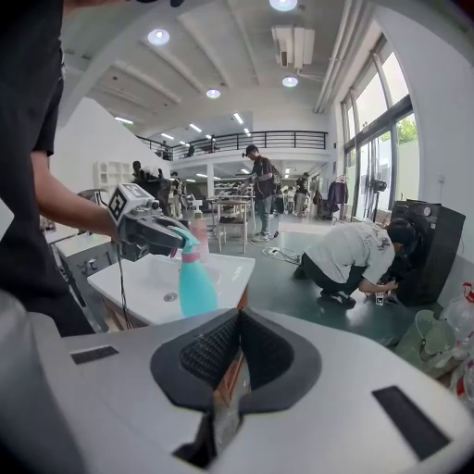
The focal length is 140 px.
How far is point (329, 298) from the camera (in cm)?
97.3
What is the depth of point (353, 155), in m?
3.441
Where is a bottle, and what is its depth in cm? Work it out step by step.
Position in the image: (196, 226)
Edges: (193, 212), (208, 257)
Span in pixels = sqrt((208 - 193)**2 + (257 - 212)**2) = 47 px
Real span ~ 20.3 cm
Distance = focal length * real span / span in pixels = 140 * 20.3 / 47 = 60.5 cm
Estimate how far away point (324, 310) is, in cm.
88.8
